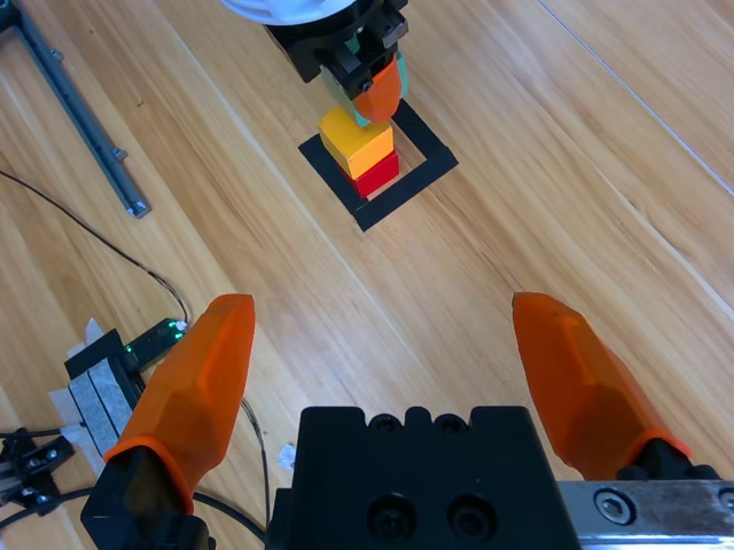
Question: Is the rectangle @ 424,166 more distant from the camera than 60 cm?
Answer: No.

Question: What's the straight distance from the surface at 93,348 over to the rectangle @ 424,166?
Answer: 33.3 cm.

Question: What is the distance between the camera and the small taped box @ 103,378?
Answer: 37.0 cm.

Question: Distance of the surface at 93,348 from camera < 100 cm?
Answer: Yes.

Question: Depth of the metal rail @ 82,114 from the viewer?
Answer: 42.1 cm.

